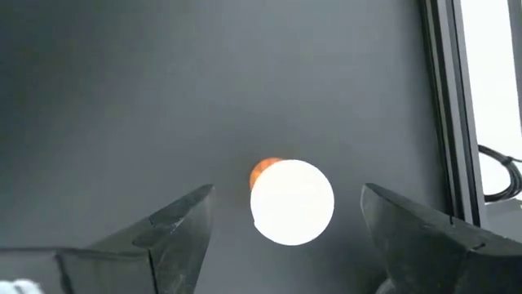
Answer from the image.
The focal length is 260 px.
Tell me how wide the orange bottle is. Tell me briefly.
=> Something like 1.7 inches.
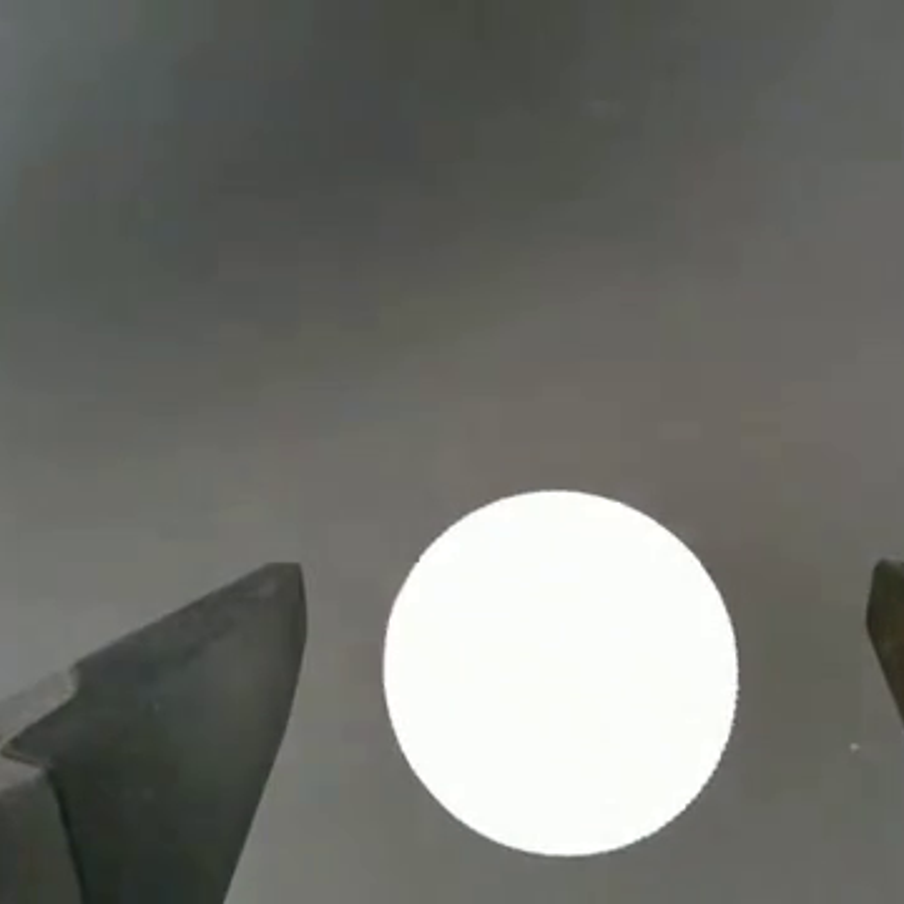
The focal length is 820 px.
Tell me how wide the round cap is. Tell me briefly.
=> Something like 1.8 inches.
